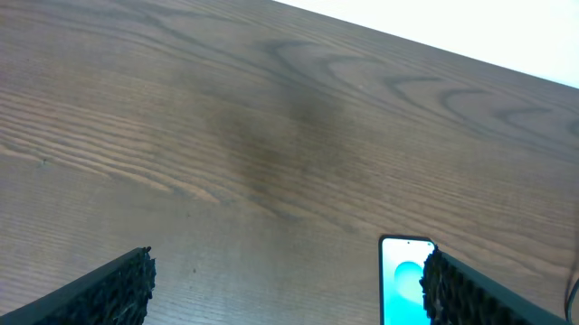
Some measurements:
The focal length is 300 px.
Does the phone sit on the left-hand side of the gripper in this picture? no
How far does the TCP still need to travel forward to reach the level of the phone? around 0.218 m
